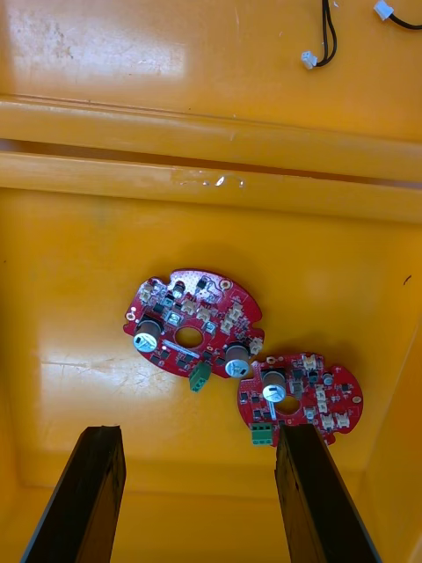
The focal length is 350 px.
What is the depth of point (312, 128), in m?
0.198
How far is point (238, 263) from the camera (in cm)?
22.8
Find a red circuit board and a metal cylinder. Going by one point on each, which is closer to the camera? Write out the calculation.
Red circuit board: pixel (345, 393), depth ≈ 24.7 cm
Metal cylinder: pixel (147, 335), depth ≈ 22.1 cm
Depths: 22.1 < 24.7
Closer: metal cylinder
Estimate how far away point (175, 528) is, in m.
0.292
